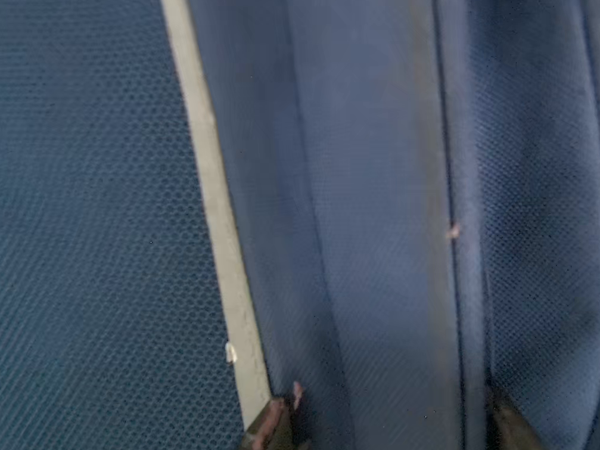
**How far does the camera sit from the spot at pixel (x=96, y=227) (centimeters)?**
Maybe 11.2 cm.

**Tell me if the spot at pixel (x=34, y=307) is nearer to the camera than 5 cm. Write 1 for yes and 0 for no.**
0

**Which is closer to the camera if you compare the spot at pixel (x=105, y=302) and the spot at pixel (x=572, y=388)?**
The spot at pixel (x=572, y=388) is the nearer one.

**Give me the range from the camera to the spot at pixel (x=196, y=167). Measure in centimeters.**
Roughly 9.9 cm.

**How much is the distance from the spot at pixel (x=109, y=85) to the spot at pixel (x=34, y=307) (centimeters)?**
Roughly 5.7 cm in a straight line.

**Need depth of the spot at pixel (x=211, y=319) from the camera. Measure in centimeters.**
About 10.5 cm from the camera.

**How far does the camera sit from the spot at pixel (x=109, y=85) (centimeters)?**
It's 10.3 cm away.

